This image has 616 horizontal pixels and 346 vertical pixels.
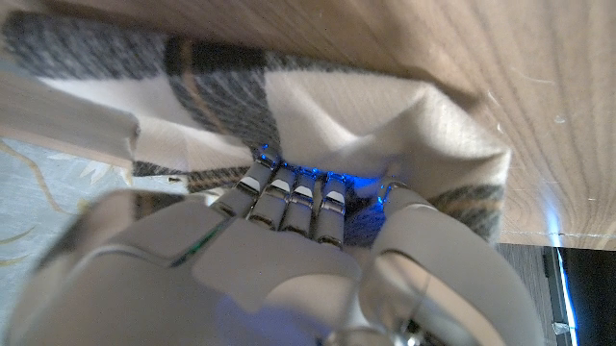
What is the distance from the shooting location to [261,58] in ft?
0.296

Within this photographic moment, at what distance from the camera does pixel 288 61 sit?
9.0cm

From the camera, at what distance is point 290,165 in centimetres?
12.8
